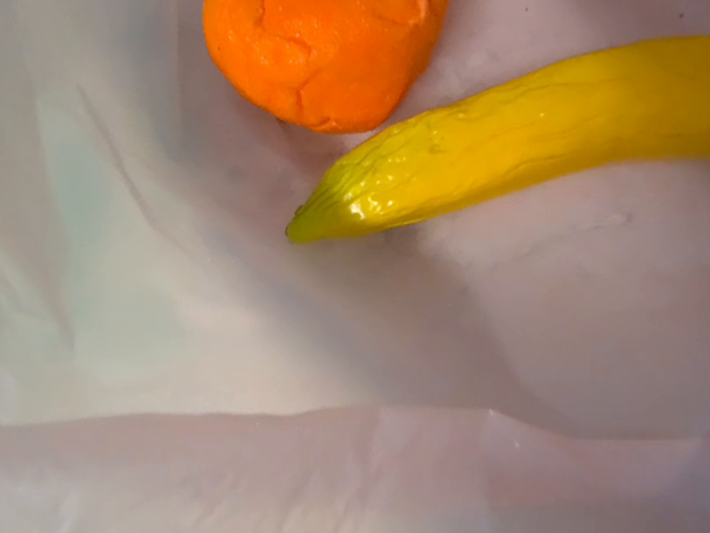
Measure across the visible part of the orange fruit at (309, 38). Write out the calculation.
Real size ≈ 6.2 cm
Edge pixels: (203, 3), (420, 75)
Apparent size = sqrt((420 - 203)^2 + (75 - 3)^2) = 229 px
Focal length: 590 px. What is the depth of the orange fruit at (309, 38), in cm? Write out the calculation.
Depth = focal length * real size / apparent size = 590 * 6.2 / 229 = 16.0 cm
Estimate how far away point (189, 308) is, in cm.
18.3
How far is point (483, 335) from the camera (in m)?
0.173
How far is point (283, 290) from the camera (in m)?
0.180
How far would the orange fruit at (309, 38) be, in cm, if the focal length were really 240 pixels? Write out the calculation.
Depth = focal length * real size / apparent size = 240 * 6.2 / 229 = 6.5 cm
